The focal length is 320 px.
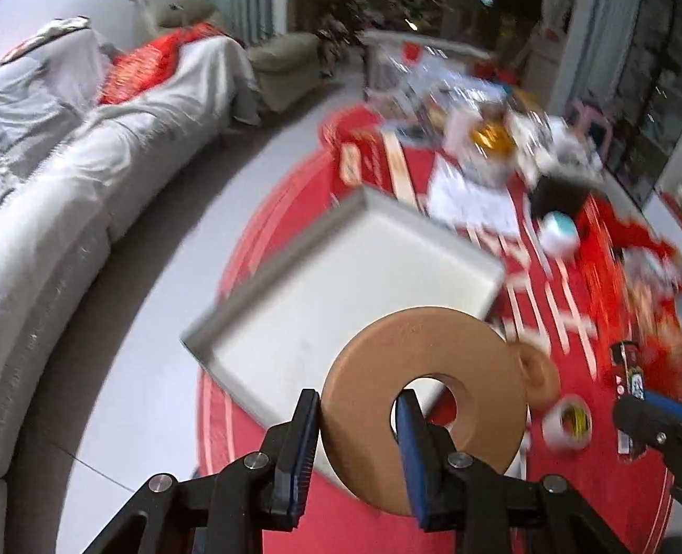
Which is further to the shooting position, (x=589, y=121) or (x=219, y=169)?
(x=589, y=121)

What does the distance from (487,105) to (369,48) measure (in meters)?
1.376

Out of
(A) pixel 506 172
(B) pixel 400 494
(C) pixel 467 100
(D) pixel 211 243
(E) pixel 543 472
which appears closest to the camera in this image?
(B) pixel 400 494

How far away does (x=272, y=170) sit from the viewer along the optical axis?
4.477 ft

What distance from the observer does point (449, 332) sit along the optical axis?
0.368 ft

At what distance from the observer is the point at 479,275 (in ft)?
1.176

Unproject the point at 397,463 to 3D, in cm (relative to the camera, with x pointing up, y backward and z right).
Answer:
(-6.7, -10.1, 2.0)

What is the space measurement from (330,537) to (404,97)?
0.729 m

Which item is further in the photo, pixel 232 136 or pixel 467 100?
pixel 232 136

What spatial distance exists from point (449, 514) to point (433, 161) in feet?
2.017

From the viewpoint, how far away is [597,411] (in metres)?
0.256

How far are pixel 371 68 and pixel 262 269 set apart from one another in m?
1.876

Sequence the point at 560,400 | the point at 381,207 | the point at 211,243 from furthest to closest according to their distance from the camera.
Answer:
the point at 211,243 > the point at 381,207 > the point at 560,400

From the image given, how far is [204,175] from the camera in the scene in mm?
1320

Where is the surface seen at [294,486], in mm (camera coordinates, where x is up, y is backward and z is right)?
(-51, -66, -12)

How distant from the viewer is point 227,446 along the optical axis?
242 millimetres

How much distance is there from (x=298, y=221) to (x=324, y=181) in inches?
4.40

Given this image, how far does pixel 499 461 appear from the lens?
0.100 m

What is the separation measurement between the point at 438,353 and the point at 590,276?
0.411m

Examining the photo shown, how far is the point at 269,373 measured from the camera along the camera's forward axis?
11.21 inches

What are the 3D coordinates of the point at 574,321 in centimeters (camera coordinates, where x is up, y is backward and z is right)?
(-4.9, -33.9, 30.5)

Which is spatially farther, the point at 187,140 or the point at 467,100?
the point at 187,140

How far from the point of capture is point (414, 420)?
9.2cm
